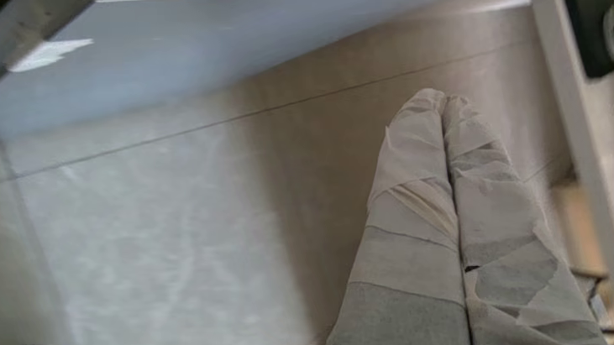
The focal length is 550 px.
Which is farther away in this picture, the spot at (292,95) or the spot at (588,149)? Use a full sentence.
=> Between the spot at (292,95) and the spot at (588,149), the one lying at greater depth is the spot at (292,95).
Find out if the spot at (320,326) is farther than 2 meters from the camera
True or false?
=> False.
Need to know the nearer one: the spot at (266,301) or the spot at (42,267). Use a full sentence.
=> Of the spot at (266,301) and the spot at (42,267), the camera is closer to the spot at (42,267).
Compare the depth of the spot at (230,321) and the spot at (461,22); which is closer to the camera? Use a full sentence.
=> Between the spot at (230,321) and the spot at (461,22), the one closer to the camera is the spot at (230,321).
